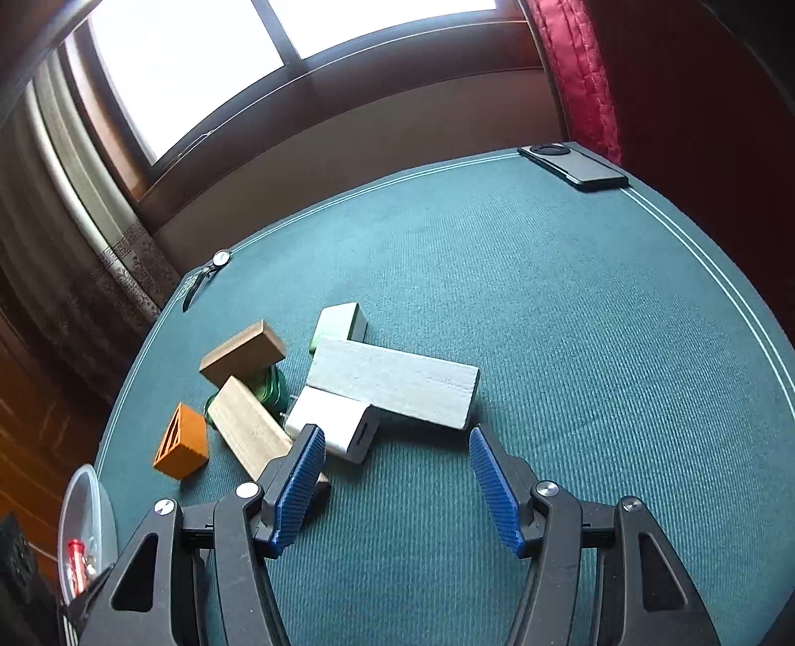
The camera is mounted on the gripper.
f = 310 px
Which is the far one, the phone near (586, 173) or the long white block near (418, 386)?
The phone.
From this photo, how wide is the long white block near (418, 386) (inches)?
Around 1.2 in.
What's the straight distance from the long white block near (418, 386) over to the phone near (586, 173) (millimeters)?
Around 310 mm.
